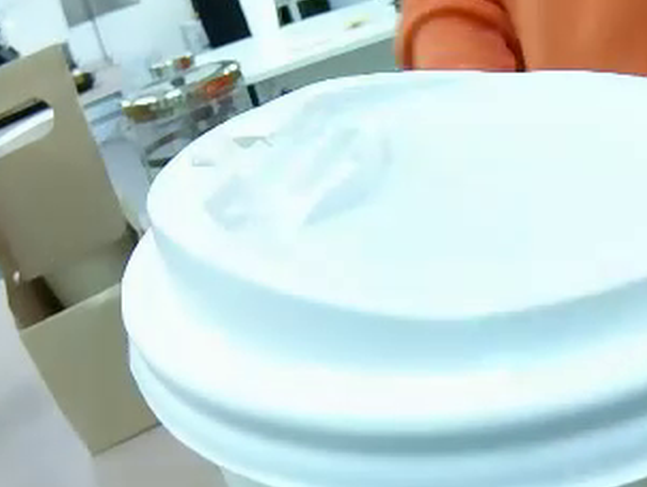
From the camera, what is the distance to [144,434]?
0.455m

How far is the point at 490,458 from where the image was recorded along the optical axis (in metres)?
0.061

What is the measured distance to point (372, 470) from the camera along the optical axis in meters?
0.065

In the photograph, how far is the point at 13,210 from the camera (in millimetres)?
482

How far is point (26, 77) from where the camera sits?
46.4cm

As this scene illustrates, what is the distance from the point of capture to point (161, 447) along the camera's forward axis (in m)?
0.436

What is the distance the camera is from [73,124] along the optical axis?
0.481 meters

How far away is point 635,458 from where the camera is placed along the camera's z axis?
0.060m
